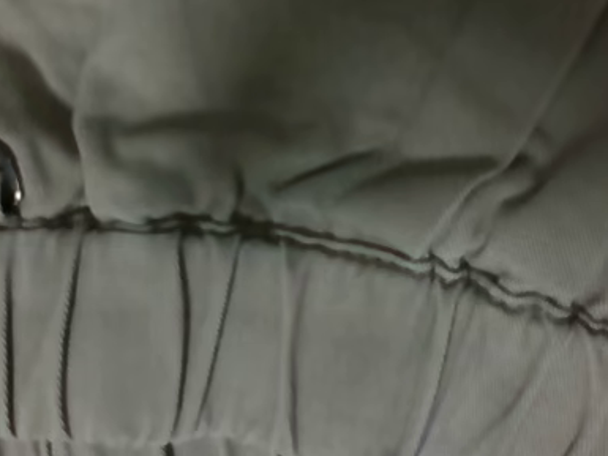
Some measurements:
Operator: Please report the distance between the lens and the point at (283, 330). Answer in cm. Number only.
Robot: 16.3
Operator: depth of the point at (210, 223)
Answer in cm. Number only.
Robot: 16.4
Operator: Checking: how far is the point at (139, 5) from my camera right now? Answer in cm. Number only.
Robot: 16.3
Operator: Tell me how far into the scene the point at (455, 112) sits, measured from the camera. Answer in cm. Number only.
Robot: 15.3
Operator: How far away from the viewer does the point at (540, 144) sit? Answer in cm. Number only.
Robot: 14.9
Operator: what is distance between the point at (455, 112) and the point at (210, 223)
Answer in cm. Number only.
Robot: 4.5
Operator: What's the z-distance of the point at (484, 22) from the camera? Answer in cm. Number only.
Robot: 14.9
